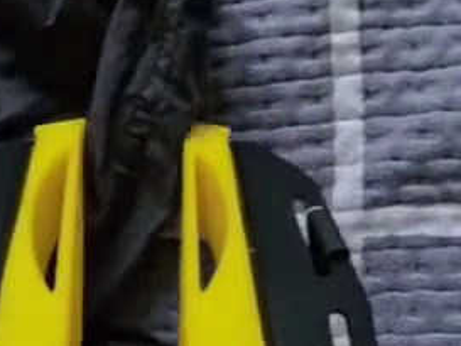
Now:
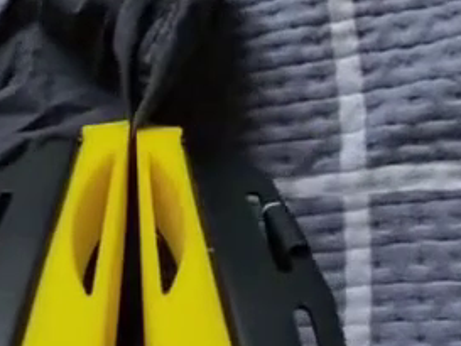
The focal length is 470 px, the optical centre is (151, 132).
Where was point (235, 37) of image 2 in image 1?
[214, 42]
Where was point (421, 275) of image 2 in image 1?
[413, 327]
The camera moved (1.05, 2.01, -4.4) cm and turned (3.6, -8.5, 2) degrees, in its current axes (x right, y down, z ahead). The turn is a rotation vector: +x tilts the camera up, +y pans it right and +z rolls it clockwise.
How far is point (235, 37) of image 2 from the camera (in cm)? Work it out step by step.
In image 1: (214, 42)
Lens distortion: small
Corrected for the turn = (214, 42) rotated by (-3.6, 8.5, -2) degrees = (283, 67)
Shift in x = 283 - 235 = 48 px
Pixels from centre = 283 - 151 = 132 px
Depth = (focal length * move right - pixels from centre * move ahead) / shift = (470 * 1.05 - 132 * (-4.4)) / 48 = (493.5 - (-580.8)) / 48 = 1074.3 / 48 = 22.4 cm
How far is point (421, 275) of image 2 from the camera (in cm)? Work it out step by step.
In image 1: (413, 327)
Lens distortion: too large to triangulate
Depth ≈ 18.3 cm
